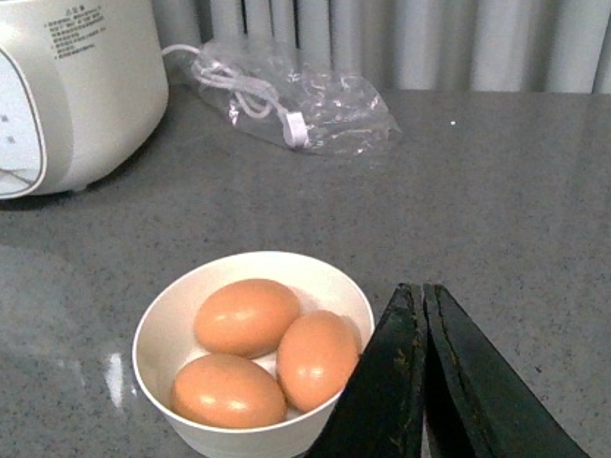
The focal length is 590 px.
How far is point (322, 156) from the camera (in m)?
0.54
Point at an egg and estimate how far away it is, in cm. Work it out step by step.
Position in the image: (243, 320)
Edges: (196, 318), (294, 318)
Apparent size = 294 − 196 = 98 px
True size ≈ 5.3 cm
Depth = focal length × true size / apparent size = 590 × 5.3 / 98 = 31.9 cm
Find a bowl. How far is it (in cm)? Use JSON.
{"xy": [163, 342], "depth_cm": 30.4}
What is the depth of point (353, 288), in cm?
31.9
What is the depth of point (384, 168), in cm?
52.2
